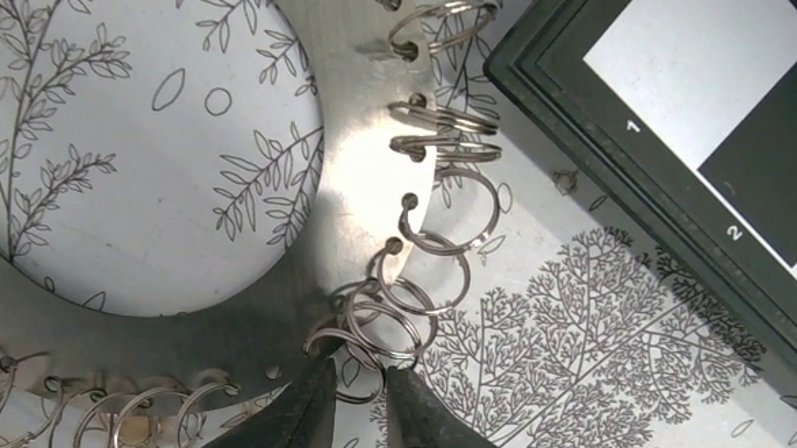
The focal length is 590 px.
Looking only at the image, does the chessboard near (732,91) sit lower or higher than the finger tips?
higher

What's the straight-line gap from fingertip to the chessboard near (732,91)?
~10.6 cm

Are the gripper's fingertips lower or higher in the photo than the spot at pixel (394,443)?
higher

